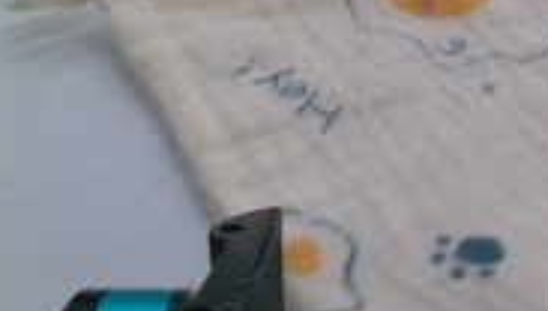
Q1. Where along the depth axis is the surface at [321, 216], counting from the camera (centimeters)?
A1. 15.4 cm.

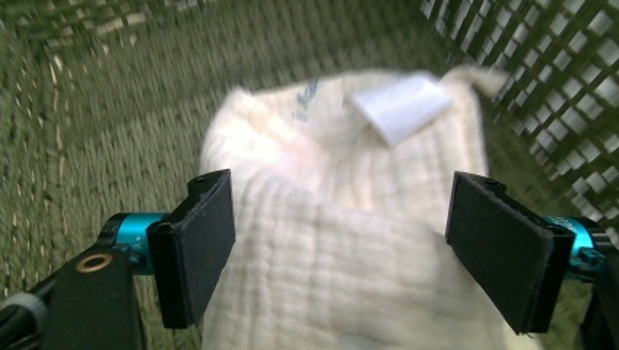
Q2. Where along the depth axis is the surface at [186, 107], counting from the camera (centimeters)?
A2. 19.4 cm.

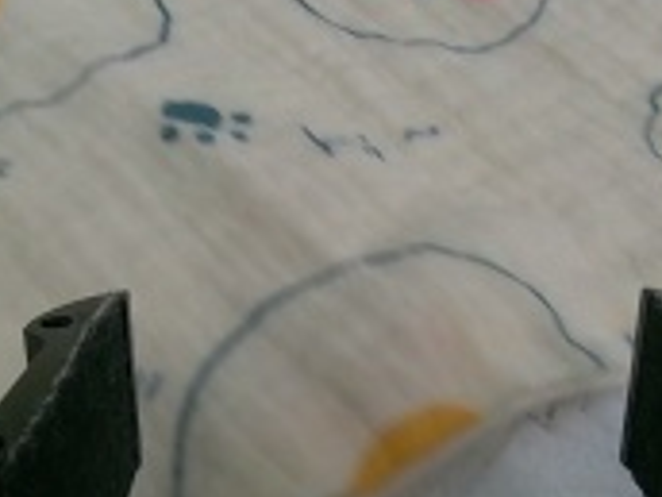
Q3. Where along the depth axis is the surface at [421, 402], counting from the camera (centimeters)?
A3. 12.5 cm.

